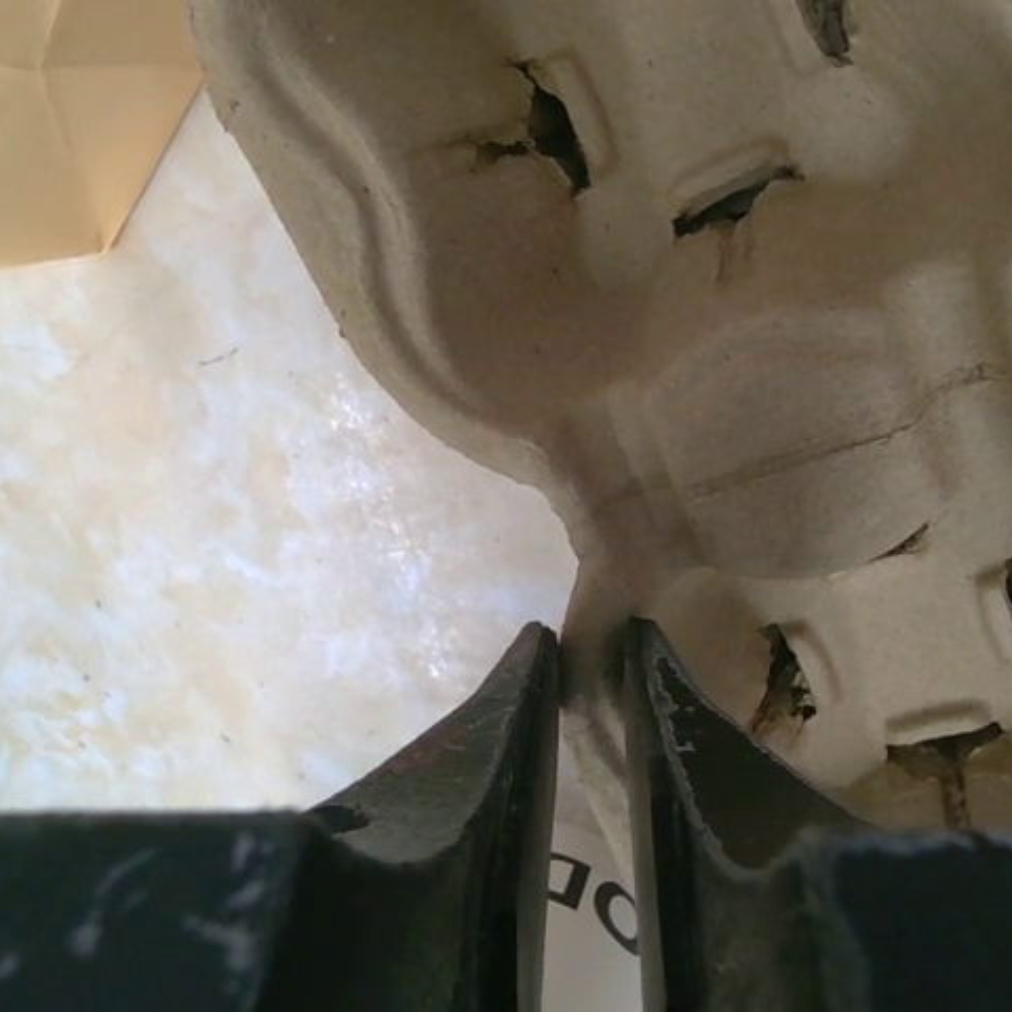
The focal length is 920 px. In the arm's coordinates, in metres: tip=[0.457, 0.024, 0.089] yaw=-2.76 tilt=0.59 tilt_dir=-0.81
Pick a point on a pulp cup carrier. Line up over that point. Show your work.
Pulp cup carrier: at (779, 317)
Where the gripper would land: (594, 637)
Gap right in the picture ≈ 0.026 m
Gap up in the picture ≈ 0.052 m
Picture right, in the arm's axes = (cos(yaw), sin(yaw)) = (cos(-2.76), sin(-2.76)) = (-0.928, -0.372)
Picture up, in the arm's axes = (-sin(yaw), cos(yaw)) = (0.372, -0.928)
Move = gap right × picture right + gap up × picture up = 0.026 × (-0.928, -0.372) + 0.052 × (0.372, -0.928) = (-0.005, -0.058) m
Goal = tip + move = (0.457, 0.024) + (-0.005, -0.058) = (0.452, -0.034) m
Distance to move = √((-0.005)² + (-0.058)²) = 0.058 m
Lined up before moving (within 0.02 m)? 0.058 ≥ 0.02, so no
